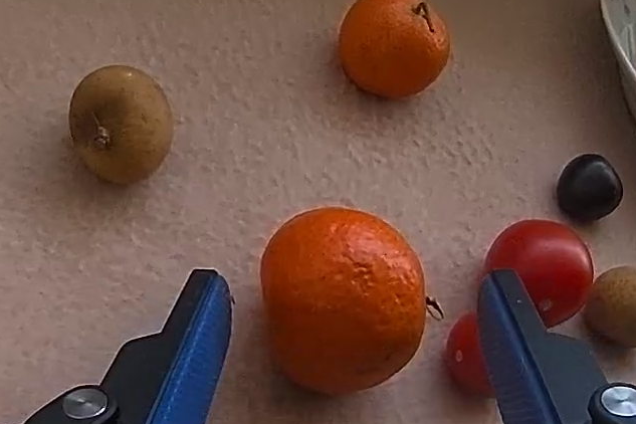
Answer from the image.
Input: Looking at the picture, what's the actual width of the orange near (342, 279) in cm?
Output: 3.3 cm.
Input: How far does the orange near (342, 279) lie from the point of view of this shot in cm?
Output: 11.7 cm.
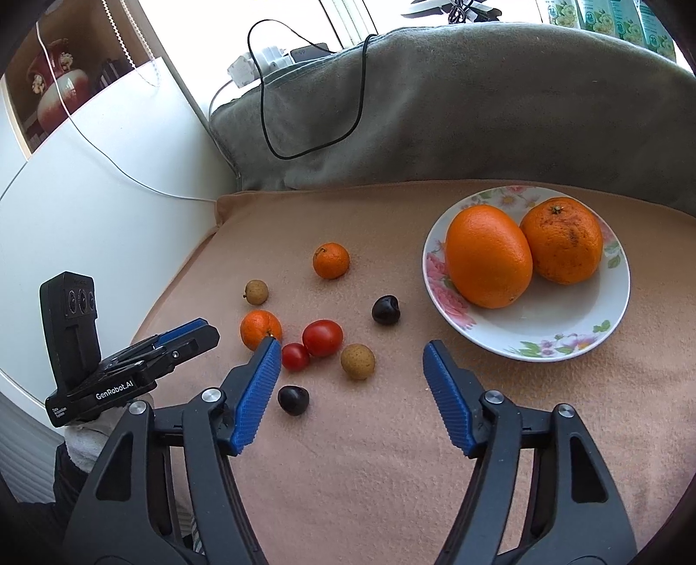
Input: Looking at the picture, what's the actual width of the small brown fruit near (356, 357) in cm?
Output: 2.5 cm.
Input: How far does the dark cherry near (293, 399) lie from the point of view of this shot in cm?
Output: 17.8 cm.
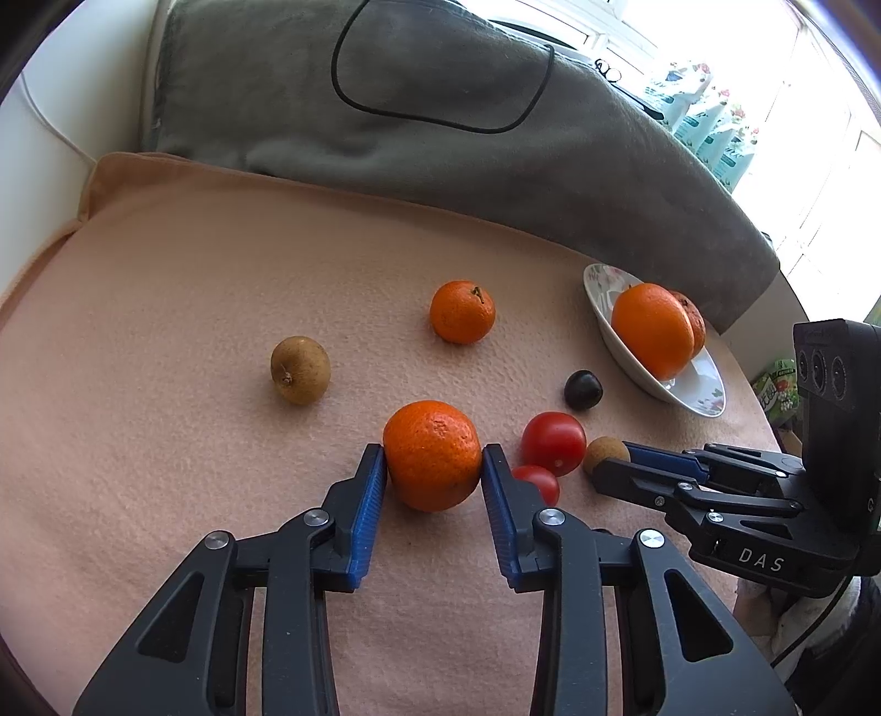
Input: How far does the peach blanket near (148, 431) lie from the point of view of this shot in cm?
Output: 10.0 cm.
